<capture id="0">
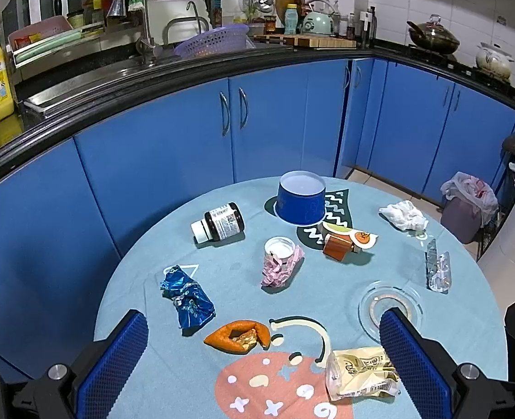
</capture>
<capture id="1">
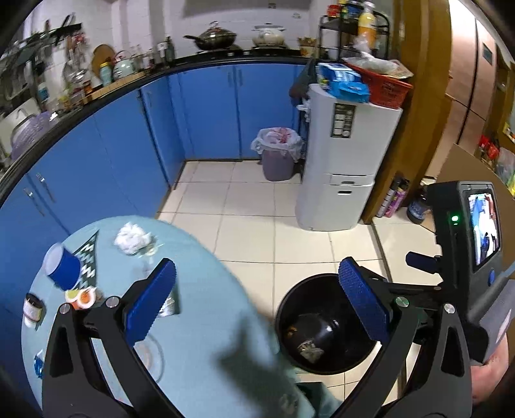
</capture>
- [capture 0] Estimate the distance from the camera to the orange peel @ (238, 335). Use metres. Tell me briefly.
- I'd estimate 0.276 metres.
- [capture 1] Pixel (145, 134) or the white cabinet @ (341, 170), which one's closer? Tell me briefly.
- I'd say the white cabinet @ (341, 170).
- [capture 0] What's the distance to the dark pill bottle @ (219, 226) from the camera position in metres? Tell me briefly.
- Roughly 0.377 metres.
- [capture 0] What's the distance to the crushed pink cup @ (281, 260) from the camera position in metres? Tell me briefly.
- Close to 0.346 metres.
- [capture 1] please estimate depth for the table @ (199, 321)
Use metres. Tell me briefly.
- 0.206 metres.
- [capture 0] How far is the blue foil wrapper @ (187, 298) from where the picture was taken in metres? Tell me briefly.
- The depth is 0.305 metres.
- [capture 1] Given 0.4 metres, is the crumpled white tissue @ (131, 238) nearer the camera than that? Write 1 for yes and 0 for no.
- 1
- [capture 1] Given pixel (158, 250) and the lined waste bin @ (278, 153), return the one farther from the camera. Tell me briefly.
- The lined waste bin @ (278, 153) is further away.
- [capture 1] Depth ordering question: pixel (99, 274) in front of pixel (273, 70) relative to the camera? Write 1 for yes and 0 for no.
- 1
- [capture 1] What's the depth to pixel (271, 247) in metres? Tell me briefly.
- Estimated at 0.981 metres.
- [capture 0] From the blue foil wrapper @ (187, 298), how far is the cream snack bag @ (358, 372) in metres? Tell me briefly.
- I get 0.203 metres.
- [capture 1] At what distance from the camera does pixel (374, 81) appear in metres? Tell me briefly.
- About 0.466 metres.
